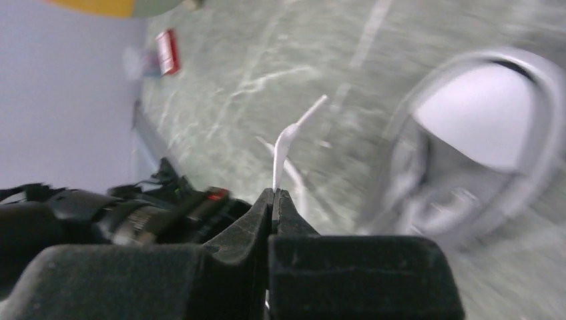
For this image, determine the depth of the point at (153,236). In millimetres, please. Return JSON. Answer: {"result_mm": 182}
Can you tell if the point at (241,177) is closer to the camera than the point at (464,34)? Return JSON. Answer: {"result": false}
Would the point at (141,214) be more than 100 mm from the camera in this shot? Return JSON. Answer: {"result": true}
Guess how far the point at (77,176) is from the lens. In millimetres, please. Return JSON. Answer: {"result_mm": 725}
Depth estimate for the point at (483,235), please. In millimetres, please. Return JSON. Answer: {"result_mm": 203}
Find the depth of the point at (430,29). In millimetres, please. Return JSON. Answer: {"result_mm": 208}
